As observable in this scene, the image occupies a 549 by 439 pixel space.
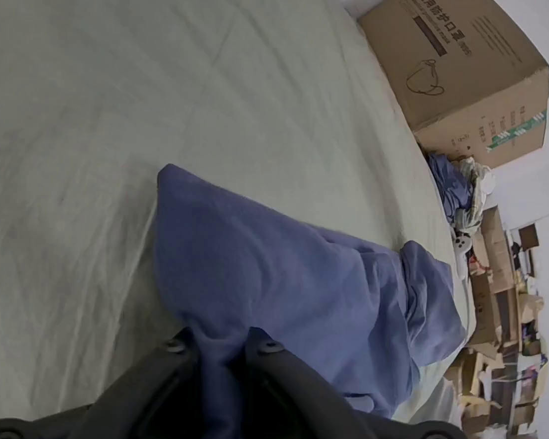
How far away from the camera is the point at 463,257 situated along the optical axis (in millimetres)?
740

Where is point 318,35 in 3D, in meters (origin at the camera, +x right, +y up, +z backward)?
(0.085, 0.304, -0.405)

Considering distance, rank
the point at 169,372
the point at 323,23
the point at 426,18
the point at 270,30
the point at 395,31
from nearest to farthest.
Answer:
1. the point at 169,372
2. the point at 270,30
3. the point at 323,23
4. the point at 426,18
5. the point at 395,31

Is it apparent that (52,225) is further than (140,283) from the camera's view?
No

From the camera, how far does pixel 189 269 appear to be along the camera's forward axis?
0.367 feet

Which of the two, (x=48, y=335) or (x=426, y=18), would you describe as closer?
(x=48, y=335)

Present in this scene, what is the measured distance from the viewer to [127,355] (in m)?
0.096

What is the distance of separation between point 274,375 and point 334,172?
0.720 feet

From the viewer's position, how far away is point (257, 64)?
229mm

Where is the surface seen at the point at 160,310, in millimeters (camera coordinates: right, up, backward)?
(-49, -41, -113)

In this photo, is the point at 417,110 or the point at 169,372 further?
the point at 417,110

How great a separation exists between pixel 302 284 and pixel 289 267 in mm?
12

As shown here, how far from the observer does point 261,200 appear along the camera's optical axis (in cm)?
18.0

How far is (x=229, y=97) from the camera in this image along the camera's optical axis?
18.7 centimetres

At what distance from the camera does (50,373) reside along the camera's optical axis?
0.072m

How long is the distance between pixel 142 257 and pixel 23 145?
0.073m

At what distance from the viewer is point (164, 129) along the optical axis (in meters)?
0.140

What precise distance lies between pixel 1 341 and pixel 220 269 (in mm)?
93

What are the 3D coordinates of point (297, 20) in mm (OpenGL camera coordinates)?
(48, 300, -362)

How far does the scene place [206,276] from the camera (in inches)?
4.40

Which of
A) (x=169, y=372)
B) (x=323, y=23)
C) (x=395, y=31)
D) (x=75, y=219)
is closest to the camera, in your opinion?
(x=169, y=372)

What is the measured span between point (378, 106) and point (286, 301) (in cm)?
50.7

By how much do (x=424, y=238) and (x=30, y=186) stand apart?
0.541 metres
